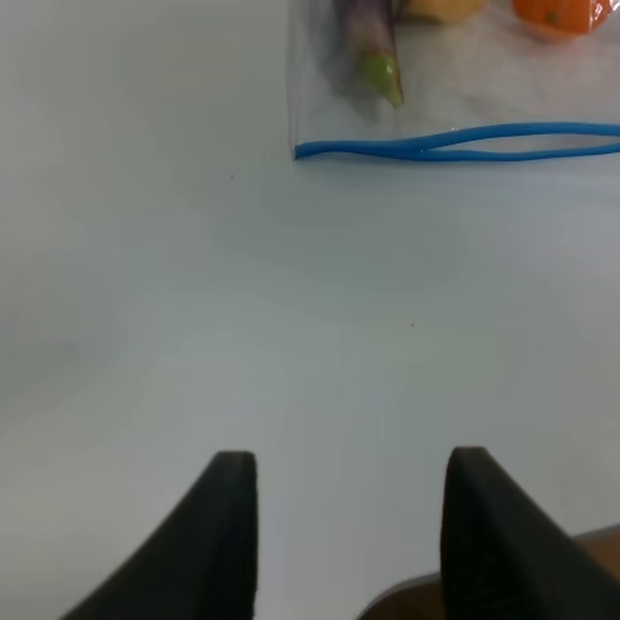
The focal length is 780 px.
The blue strip left of the gripper?
(A) No (B) Yes
(A) No
tcp to the blue strip along the approach axis, how far
(A) 6.6in (B) 14.0in
(B) 14.0in
